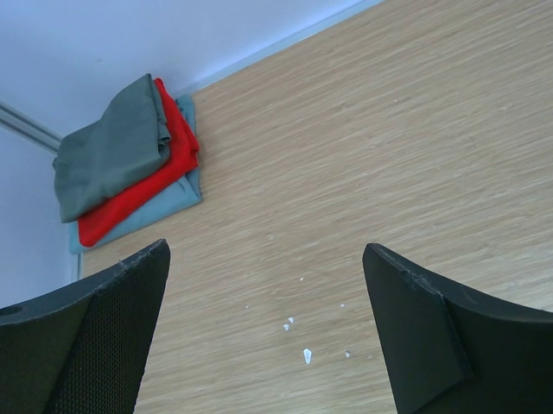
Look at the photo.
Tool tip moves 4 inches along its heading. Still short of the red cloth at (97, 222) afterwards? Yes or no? Yes.
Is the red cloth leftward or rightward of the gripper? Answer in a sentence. To bring the tool in line with the red cloth, nudge it left.
